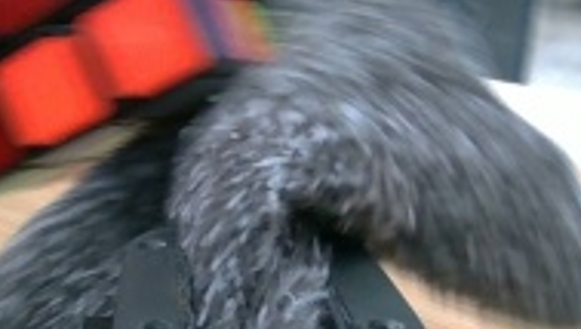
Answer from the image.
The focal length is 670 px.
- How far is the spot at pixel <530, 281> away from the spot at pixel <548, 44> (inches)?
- The distance is about 112.1 inches.
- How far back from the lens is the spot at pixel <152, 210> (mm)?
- About 105 millimetres.
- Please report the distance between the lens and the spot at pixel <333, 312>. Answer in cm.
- I'd say 8.0 centimetres.
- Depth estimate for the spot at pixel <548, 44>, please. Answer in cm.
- Depth: 276.6 centimetres.
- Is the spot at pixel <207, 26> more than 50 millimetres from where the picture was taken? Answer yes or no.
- yes
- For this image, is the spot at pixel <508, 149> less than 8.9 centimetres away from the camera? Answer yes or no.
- no
